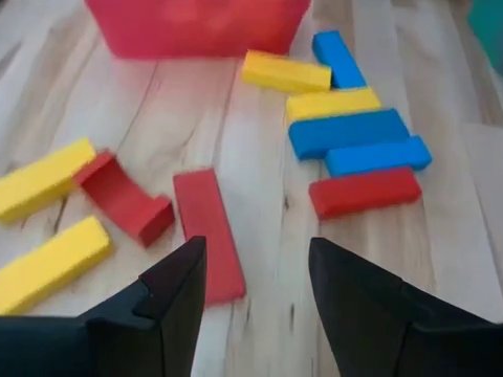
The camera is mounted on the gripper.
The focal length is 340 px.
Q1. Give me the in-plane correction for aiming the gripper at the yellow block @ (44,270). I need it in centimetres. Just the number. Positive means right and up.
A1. -11.6, -5.5

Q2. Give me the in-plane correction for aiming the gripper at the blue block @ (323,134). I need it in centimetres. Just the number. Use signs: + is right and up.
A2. 6.4, 0.8

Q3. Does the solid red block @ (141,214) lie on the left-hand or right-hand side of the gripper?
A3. left

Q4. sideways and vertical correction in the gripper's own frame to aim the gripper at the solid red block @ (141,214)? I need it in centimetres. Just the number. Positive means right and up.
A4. -6.0, -2.7

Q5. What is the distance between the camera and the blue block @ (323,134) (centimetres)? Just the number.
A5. 25.9

